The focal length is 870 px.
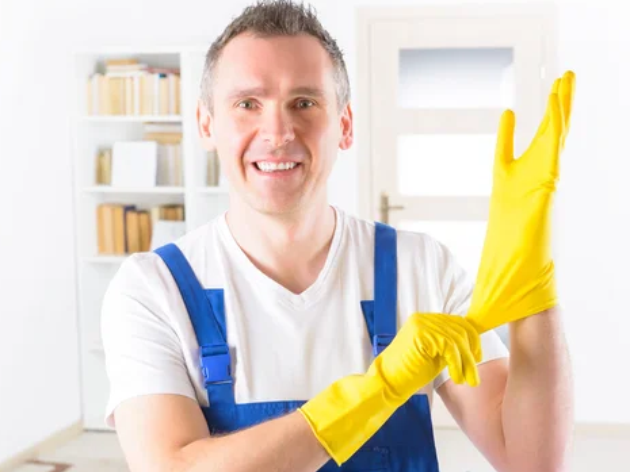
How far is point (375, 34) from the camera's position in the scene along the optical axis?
4262 mm

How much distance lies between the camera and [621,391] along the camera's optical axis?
4204mm

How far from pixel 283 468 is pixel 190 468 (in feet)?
0.36

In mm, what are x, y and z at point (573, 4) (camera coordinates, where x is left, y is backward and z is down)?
(-1213, -4078, -1087)

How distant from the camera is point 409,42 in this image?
4.24 meters

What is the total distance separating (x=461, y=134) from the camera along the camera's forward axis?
4.24 m

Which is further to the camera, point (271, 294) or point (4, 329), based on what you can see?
point (4, 329)

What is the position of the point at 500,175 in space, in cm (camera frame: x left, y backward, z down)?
(-24, -114, -8)

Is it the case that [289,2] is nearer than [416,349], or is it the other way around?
[416,349]

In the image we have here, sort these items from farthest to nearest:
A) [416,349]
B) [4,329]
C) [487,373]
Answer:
1. [4,329]
2. [487,373]
3. [416,349]

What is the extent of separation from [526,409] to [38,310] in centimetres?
336

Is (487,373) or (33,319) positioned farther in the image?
(33,319)

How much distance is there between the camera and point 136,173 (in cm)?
429

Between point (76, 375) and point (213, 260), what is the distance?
3.34m

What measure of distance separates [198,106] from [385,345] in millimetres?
462

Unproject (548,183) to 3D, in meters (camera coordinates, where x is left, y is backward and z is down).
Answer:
(-0.28, -1.05, -0.06)

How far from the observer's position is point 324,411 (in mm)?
978

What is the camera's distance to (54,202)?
13.8ft

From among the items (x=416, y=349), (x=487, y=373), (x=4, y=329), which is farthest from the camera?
(x=4, y=329)

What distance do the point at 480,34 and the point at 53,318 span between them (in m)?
2.45

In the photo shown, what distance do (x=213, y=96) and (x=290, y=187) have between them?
18 centimetres

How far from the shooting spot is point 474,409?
3.98ft

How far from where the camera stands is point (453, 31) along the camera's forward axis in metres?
4.21
